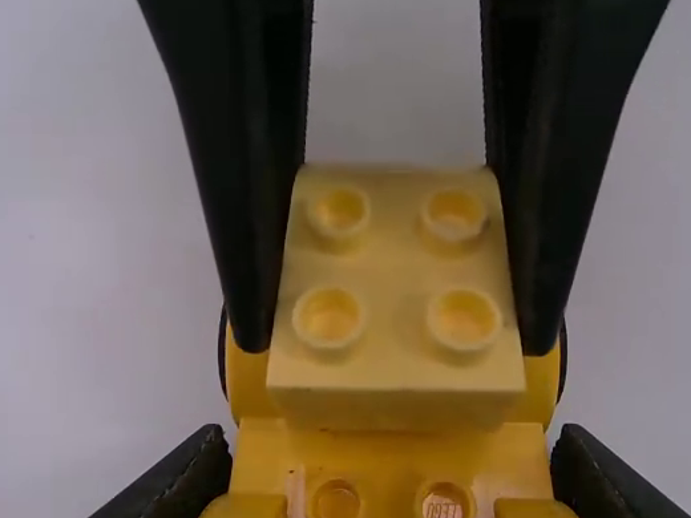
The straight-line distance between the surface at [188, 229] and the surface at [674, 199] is 0.133 m.
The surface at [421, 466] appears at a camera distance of 0.078 m.
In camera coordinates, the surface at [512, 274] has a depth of 0.071 m.
